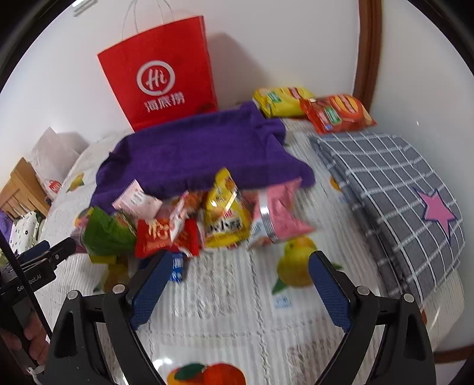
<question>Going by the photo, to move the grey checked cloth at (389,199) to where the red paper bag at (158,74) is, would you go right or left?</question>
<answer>left</answer>
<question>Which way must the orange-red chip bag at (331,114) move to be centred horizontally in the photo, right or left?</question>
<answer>left</answer>
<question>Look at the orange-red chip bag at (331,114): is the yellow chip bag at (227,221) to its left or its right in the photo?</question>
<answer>left</answer>
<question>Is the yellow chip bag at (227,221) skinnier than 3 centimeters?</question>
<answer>no</answer>
